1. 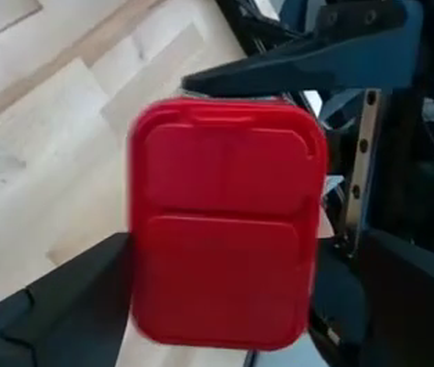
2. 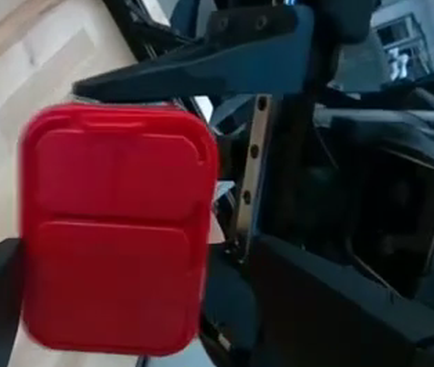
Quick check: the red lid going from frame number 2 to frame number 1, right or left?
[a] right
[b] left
a
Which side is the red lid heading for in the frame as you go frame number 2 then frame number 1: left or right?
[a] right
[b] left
a
